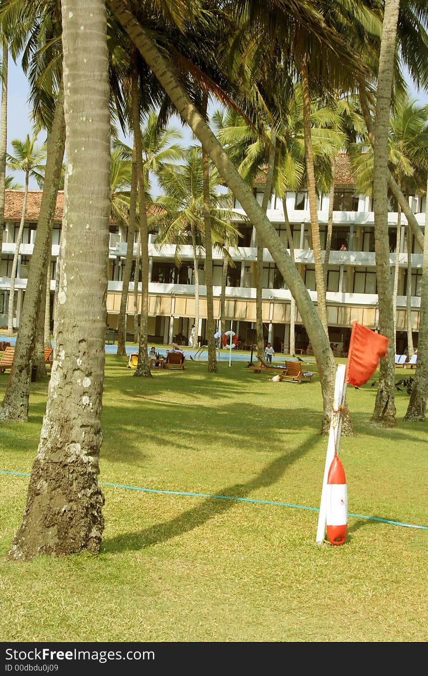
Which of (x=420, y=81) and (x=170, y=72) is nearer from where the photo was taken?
(x=170, y=72)

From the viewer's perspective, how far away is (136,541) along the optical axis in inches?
254

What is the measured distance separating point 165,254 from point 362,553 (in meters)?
47.4

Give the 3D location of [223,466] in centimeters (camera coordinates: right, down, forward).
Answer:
(14, 186, 1033)

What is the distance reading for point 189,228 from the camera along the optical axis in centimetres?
4675

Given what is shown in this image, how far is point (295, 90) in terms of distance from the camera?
2878cm

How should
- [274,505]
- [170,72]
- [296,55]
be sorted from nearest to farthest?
1. [274,505]
2. [170,72]
3. [296,55]

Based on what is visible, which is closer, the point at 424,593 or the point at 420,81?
the point at 424,593

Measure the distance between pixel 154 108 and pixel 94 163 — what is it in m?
18.3

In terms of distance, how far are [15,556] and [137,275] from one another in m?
41.4

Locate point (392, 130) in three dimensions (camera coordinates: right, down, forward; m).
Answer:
(10.07, -11.72, 40.22)

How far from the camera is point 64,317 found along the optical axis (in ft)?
18.7

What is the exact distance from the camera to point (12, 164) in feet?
154

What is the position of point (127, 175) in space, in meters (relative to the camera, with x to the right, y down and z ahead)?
(-5.09, -9.56, 42.06)

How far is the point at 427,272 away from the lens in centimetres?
1644

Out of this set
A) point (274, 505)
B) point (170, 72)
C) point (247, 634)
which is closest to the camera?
point (247, 634)

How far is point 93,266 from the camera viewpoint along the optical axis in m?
5.69

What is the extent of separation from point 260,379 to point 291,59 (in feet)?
46.0

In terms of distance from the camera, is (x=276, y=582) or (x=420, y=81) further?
(x=420, y=81)

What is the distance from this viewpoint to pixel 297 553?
6.45 meters

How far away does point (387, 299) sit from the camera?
1478 centimetres

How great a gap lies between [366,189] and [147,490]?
36682mm

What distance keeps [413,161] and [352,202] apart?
1334 centimetres
